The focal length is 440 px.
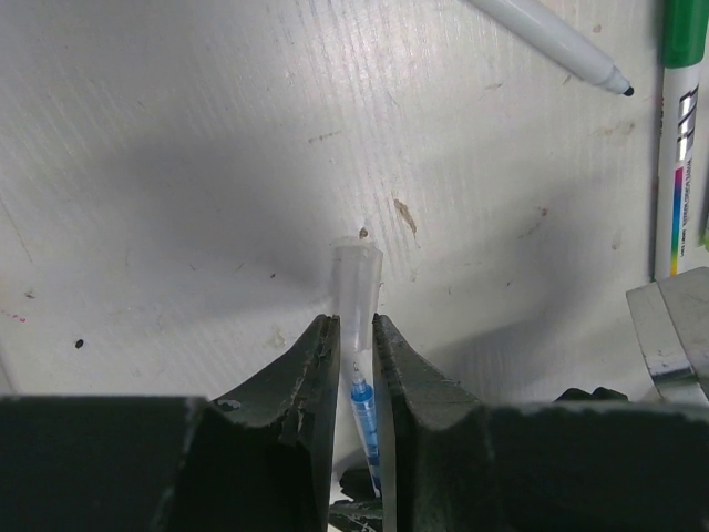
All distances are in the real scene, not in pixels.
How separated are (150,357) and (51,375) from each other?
0.033 meters

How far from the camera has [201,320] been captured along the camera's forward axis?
0.511ft

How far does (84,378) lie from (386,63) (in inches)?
5.89

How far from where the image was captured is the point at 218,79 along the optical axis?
4.78 inches

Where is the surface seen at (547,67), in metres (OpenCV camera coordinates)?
(0.063, -0.067, 0.141)

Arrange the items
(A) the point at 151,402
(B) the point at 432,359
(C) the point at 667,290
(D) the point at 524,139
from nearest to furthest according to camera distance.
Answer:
(A) the point at 151,402, (C) the point at 667,290, (D) the point at 524,139, (B) the point at 432,359

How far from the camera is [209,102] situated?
12.4 cm

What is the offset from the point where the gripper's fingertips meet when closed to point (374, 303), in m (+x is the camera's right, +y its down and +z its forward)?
(0.008, -0.005, 0.019)

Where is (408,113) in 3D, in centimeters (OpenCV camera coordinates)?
(1.7, -5.0, 13.8)

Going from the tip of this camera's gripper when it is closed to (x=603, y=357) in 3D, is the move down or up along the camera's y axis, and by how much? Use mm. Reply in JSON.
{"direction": "down", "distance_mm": 26}

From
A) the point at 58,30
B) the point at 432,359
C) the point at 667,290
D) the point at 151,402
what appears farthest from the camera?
the point at 432,359

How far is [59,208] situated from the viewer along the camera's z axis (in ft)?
0.419

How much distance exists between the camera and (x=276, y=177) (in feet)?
0.453

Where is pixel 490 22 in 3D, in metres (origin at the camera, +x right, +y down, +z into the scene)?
(0.041, -0.075, 0.131)

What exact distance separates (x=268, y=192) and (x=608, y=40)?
0.123 meters

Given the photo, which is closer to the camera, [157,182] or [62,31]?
[62,31]

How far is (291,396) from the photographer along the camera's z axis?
0.078 metres

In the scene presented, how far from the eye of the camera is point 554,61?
14.1 cm

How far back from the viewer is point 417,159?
0.146m

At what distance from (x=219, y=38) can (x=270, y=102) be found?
0.021m

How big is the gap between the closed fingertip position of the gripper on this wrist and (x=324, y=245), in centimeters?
2.9

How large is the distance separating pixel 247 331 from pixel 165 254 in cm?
4.1

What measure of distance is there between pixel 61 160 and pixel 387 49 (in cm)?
9.9

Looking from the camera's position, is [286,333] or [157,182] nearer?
[157,182]

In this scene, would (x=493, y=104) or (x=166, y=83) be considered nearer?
(x=166, y=83)

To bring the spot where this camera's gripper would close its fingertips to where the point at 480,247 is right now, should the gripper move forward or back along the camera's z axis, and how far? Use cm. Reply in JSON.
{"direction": "forward", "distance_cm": 1.9}

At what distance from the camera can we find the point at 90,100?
4.60 inches
